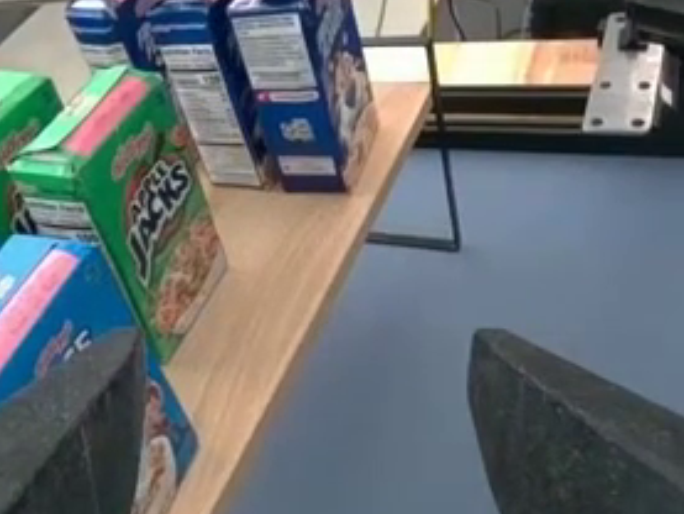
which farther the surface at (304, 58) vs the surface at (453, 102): the surface at (453, 102)
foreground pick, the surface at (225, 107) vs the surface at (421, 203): the surface at (225, 107)
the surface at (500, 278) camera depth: 602 millimeters
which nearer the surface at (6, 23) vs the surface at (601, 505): the surface at (601, 505)
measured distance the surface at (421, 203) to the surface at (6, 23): 3393 millimeters
